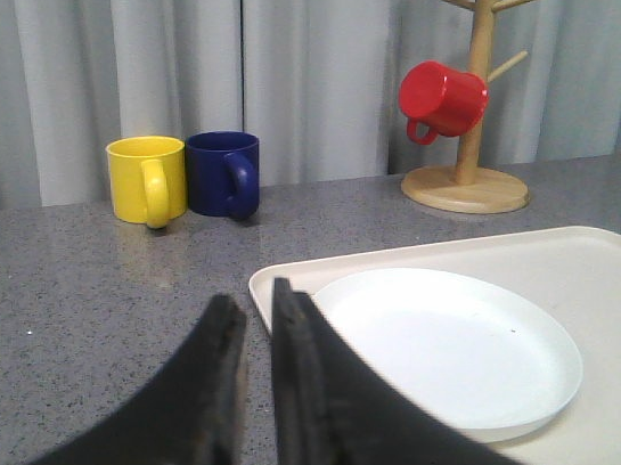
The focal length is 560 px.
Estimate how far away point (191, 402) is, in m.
0.073
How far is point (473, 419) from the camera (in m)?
0.344
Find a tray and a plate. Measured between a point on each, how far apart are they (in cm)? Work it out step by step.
Tray: pixel (564, 269), depth ≈ 51.4 cm
Plate: pixel (463, 345), depth ≈ 41.1 cm
Offset in the image plane ≈ 13.7 cm
Depth offset = 51.4 − 41.1 = 10.3 cm
Total distance = √(offset in the image plane² + depth offset²) = √(13.7² + 10.3²) = 17.1 cm
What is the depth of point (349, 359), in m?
0.087
